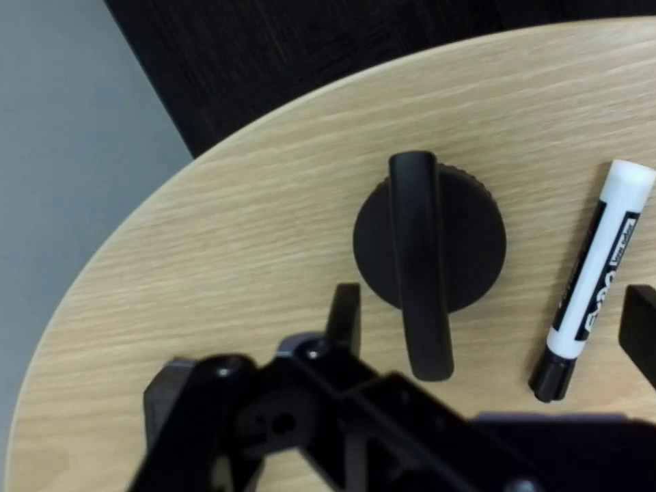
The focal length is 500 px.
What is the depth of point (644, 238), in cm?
22.9
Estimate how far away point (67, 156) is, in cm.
64.4
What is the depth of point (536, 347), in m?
0.252
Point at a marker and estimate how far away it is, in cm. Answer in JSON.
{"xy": [629, 182], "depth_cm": 20.7}
